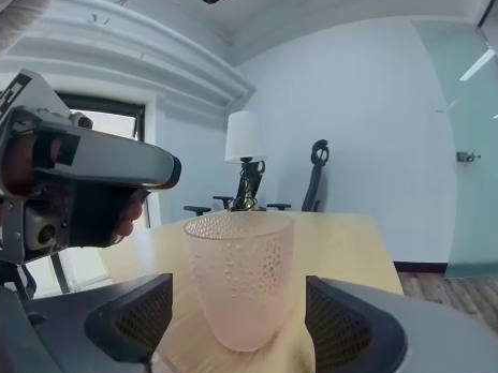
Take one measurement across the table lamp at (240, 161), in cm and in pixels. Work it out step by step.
Actual size ≈ 14.0 cm
Edges: (226, 161), (264, 161)
Size in the image = 264 - 226 = 38 px
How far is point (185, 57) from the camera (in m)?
1.126
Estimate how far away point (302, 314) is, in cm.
13.1
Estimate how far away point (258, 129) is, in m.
0.535
